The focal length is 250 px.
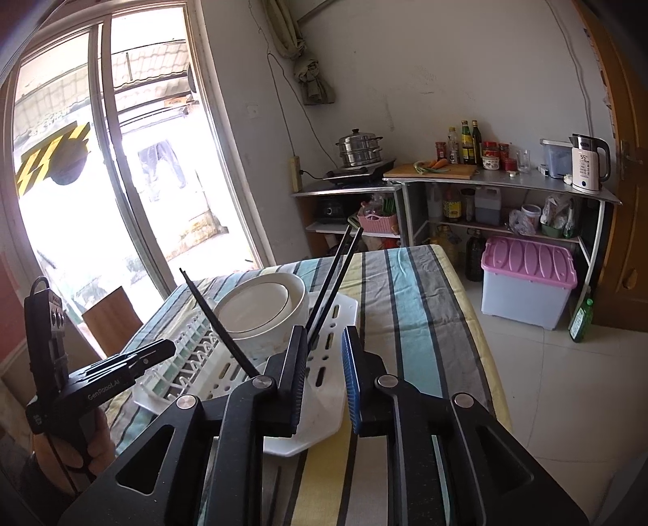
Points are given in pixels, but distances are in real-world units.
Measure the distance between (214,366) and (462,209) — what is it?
4.769ft

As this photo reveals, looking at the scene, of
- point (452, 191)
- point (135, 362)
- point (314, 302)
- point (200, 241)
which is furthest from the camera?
point (200, 241)

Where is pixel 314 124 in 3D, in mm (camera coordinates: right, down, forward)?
(-52, -1058, 1572)

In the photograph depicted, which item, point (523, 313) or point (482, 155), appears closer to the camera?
point (523, 313)

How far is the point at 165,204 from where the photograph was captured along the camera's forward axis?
8.112 ft

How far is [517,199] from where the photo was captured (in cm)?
106.4

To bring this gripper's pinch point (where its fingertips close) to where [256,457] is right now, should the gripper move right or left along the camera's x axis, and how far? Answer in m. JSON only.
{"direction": "left", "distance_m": 0.018}

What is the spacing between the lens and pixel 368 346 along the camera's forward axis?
337 millimetres

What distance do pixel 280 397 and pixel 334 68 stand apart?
1.924 metres

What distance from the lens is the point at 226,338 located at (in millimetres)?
256

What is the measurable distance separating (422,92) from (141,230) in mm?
1746

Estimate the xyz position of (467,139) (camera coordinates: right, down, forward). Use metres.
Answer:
(0.806, -0.735, 1.071)

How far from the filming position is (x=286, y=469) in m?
0.203

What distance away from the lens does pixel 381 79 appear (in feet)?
3.980

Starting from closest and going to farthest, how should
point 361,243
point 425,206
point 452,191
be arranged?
point 452,191 → point 425,206 → point 361,243

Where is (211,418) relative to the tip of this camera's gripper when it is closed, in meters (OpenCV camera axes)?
(-0.037, 0.011, -0.065)

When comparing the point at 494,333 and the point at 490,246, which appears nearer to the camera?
the point at 494,333

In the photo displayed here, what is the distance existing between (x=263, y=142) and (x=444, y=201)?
3.688 feet

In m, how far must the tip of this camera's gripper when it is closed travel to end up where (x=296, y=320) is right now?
0.195

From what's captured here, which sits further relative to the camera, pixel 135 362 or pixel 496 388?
pixel 496 388

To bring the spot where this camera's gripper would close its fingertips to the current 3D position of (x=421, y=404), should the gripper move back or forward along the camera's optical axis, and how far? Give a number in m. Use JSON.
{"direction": "back", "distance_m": 0.065}

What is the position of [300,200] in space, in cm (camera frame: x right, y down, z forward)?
(-14.5, -47.6, 161.1)

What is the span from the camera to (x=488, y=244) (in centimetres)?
113.4

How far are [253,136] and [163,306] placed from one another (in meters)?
1.114

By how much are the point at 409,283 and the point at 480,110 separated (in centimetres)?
128.4

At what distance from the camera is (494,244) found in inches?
44.07

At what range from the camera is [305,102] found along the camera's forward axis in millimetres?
1466
